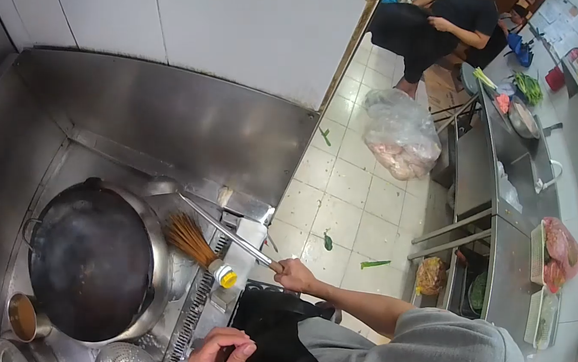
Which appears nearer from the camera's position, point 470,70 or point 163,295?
point 163,295

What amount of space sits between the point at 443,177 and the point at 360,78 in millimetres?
1234

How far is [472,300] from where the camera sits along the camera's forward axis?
1.01 m

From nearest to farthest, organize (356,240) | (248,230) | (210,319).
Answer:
(210,319)
(248,230)
(356,240)

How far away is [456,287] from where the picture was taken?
109.9 cm

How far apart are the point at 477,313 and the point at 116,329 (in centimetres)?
157.5

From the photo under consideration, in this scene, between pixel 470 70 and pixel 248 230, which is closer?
pixel 248 230

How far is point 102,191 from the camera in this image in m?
0.66

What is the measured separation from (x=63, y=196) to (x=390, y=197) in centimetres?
193.2

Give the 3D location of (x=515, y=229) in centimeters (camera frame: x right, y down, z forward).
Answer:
(114.3, 20.3, 93.7)

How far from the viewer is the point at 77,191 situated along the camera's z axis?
0.64 m

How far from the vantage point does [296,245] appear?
162.1cm

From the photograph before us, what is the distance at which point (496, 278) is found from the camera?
2.635 feet

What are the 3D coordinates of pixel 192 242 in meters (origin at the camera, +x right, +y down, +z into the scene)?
(-0.287, 0.177, 0.728)

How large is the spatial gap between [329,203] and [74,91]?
5.321ft

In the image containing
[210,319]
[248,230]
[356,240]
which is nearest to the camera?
[210,319]

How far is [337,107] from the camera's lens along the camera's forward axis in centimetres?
216.8

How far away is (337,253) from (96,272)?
4.538 ft

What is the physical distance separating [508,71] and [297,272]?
3.05 metres

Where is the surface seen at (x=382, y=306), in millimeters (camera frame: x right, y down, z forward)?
(183, 238, 445)

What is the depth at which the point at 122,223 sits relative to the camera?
24.63 inches

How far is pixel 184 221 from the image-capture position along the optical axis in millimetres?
766
